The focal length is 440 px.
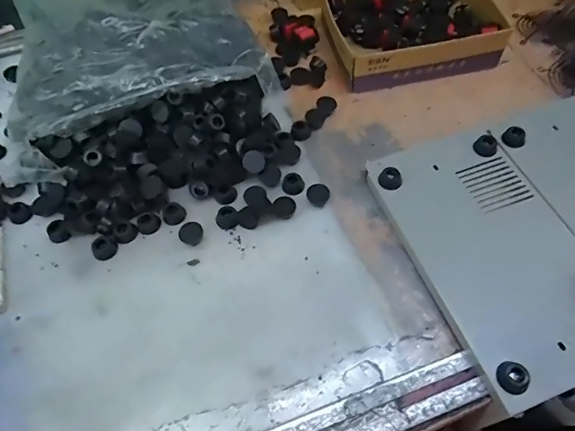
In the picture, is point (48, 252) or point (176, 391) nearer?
point (176, 391)

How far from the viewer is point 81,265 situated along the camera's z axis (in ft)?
1.502

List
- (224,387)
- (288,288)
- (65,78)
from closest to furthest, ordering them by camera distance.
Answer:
(224,387) → (288,288) → (65,78)

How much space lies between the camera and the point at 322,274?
438mm

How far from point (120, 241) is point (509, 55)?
1.743 feet

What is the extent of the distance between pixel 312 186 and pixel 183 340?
0.664ft

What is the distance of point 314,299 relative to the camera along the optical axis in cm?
42.6

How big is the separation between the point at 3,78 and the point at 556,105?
0.716 m

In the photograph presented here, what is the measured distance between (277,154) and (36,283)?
0.281 m

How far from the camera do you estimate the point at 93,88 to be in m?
0.487

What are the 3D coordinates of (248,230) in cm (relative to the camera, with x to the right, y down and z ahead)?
(-4.0, 1.5, 46.3)

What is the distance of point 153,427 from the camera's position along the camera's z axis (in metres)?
0.381

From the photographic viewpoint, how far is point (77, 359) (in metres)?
0.412

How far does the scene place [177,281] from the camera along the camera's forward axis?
0.445 metres

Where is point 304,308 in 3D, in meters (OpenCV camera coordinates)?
(0.017, 0.089, 0.423)

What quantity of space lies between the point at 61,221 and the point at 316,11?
16.94 inches

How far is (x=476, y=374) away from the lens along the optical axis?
0.381 m

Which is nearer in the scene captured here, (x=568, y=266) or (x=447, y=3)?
(x=568, y=266)

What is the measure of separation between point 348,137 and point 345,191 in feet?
0.247

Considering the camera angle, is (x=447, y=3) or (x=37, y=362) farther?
(x=447, y=3)

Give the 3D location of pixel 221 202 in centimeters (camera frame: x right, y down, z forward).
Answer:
(-7.2, -1.4, 48.4)

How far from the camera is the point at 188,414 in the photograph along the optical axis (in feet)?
1.259

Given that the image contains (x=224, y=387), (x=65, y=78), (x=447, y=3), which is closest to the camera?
(x=224, y=387)
